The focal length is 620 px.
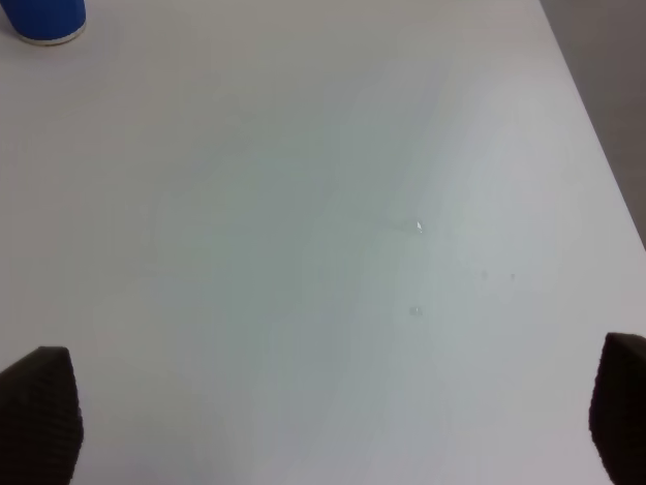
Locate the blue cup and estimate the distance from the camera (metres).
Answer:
(40, 17), 0.479 metres

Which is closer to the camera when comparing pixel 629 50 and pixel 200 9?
pixel 200 9

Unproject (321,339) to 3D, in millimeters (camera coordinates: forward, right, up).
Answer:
(363, -1, -57)

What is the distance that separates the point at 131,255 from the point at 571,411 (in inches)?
10.74

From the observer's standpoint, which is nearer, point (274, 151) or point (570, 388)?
point (570, 388)

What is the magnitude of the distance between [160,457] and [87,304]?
0.105m

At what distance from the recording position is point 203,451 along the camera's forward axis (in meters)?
0.320

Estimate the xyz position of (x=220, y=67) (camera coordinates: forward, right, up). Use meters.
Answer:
(0.507, -0.083, 0.142)

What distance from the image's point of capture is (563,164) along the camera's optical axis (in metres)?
0.464

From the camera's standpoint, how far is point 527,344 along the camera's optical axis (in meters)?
0.369

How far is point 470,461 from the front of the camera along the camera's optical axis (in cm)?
32.5

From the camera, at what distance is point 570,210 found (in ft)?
1.430

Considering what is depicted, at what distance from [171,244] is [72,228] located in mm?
64

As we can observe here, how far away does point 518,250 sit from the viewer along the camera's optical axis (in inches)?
16.20

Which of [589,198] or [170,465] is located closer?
[170,465]

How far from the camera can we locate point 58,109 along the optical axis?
466 mm

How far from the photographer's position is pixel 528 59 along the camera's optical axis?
0.540 meters

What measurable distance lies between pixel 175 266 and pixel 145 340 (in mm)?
53
